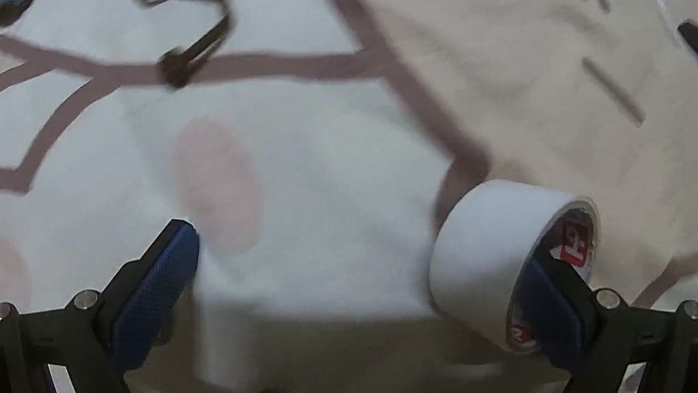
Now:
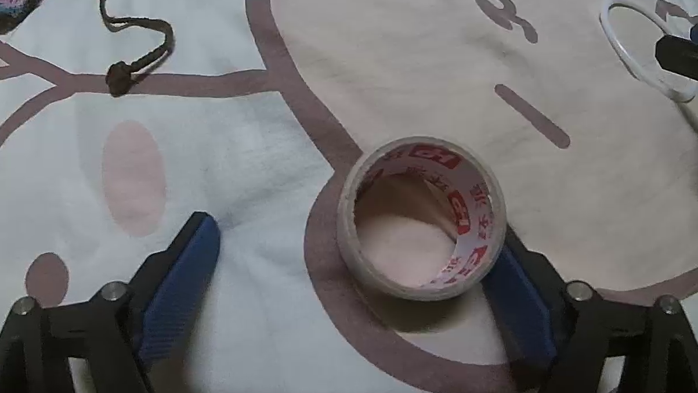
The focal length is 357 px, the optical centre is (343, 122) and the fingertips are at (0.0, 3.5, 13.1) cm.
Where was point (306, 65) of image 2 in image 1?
[404, 38]
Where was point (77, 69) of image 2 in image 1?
[114, 58]
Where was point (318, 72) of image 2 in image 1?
[420, 47]
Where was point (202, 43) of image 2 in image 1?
[269, 15]
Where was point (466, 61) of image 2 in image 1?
[557, 33]
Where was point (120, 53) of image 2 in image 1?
[166, 34]
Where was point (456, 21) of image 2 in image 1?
out of view
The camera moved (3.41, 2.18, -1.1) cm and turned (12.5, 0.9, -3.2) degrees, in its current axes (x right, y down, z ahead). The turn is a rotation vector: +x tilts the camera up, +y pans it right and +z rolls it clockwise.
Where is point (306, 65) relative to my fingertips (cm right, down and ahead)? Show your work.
In image 1: (404, 38)
Lens distortion: small
Corrected for the turn = (404, 38) rotated by (-12.5, -0.9, 3.2) degrees = (399, 121)
Parallax in x = 399 - 306 = 93 px
Pixels from centre = 399 - 343 = 56 px
Depth = (focal length * move right - pixels from centre * move ahead) / parallax = (357 * 3.41 - 56 * (-1.1)) / 93 = (1217.37 - (-61.6)) / 93 = 1278.97 / 93 = 13.8 cm
Right of the camera = (x - centre x) * depth / focal length = (306 - 343) * 13.8 / 357 = -1.4 cm
Down from the camera = (y - centre y) * depth / focal length = (65 - 122) * 13.8 / 357 = -2.2 cm
From the fingertips = (right, down, depth) - fingertips = (-1.4, -2.2, 13.8) - (0.0, 3.5, 13.1) = (-1.4, -5.7, 0.7) cm
Between the fingers? no
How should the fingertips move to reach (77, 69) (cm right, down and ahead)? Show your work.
In image 1: (114, 58)
Lens distortion: noticeable, but triangulation still works here
Corrected for the turn = (114, 58) rotated by (-12.5, -0.9, 3.2) degrees = (112, 124)
Parallax in y = 124 - 69 = 55 px
Pixels from centre = 124 - 122 = 2 px
Depth = (focal length * move down - pixels from centre * move ahead) / parallax = (357 * 2.18 - 2 * (-1.1)) / 55 = (778.26 - (-2.2)) / 55 = 780.46 / 55 = 14.2 cm
Right of the camera: about -13.4 cm
Down from the camera: about -2.6 cm
From the fingertips = (right, down, depth) - fingertips = (-13.4, -2.6, 14.2) - (0.0, 3.5, 13.1) = (-13.4, -6.1, 1.1) cm
Between the fingers? no
